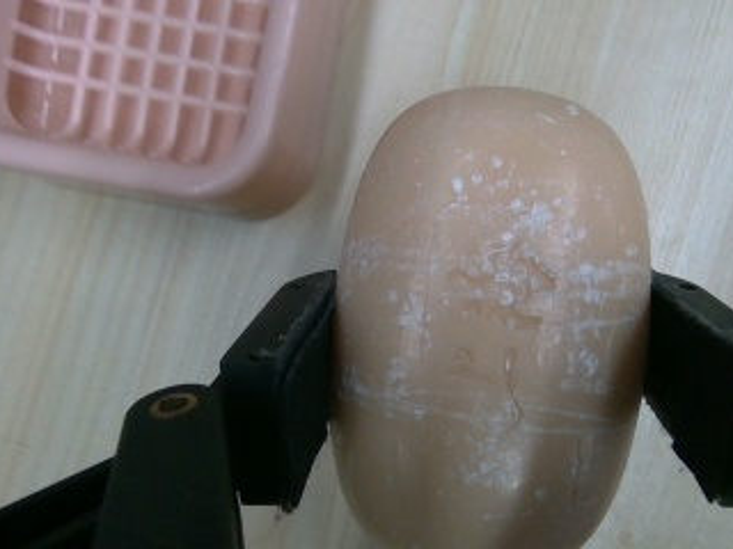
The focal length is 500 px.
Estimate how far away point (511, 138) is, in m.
0.078
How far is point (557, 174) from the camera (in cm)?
7.6
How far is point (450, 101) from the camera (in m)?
0.083
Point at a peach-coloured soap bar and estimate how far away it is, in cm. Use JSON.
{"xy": [493, 280], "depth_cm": 7.5}
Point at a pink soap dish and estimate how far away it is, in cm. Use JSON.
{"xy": [177, 133], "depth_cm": 12.4}
